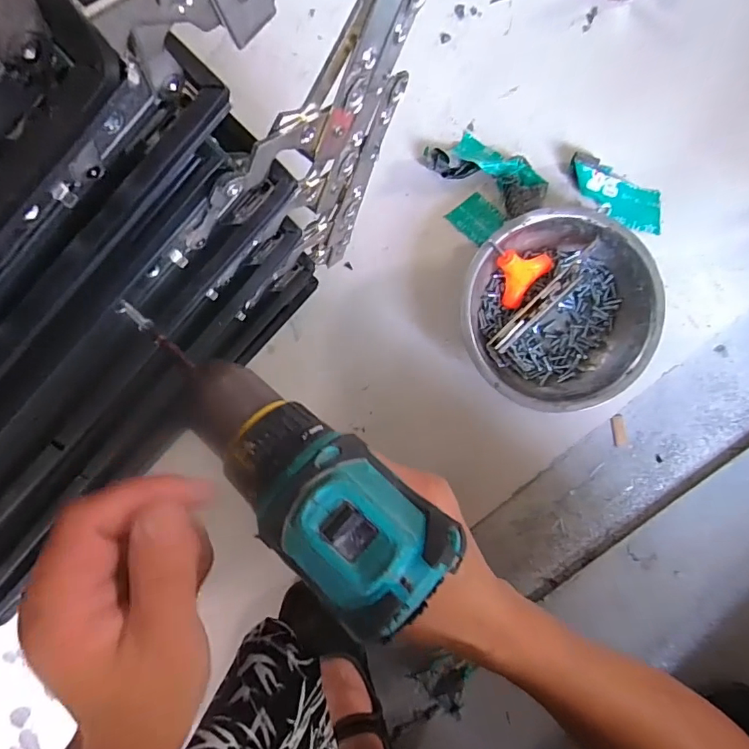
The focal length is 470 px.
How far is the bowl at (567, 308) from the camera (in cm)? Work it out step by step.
Opposite edges: (462, 307), (665, 307)
True size ~ 19.8 cm
Apparent size = 665 - 462 = 203 px
Distance = focal length * true size / apparent size = 470 * 19.8 / 203 = 45.8 cm
